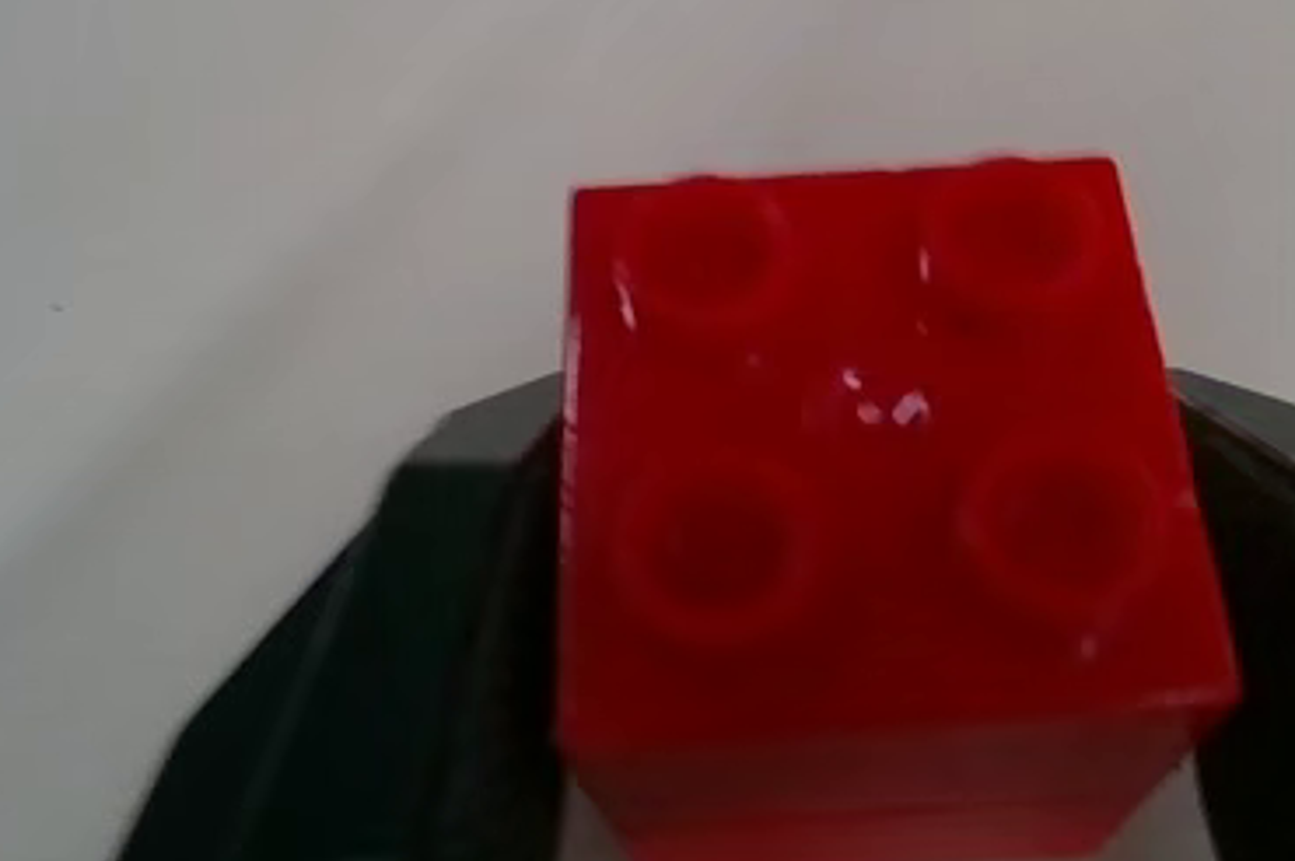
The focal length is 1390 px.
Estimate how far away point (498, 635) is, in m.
0.068
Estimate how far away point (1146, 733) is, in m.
0.070
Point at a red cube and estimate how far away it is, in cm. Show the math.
Pixel: (890, 596)
Endpoints: (560, 537), (1196, 499)
Span in pixels = √((1196 - 560)² + (537 - 499)²) = 637 px
Actual span ≈ 3.3 cm
Depth = focal length × actual span / span in pixels = 1390 × 3.3 / 637 = 7.2 cm
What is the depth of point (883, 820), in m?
0.081
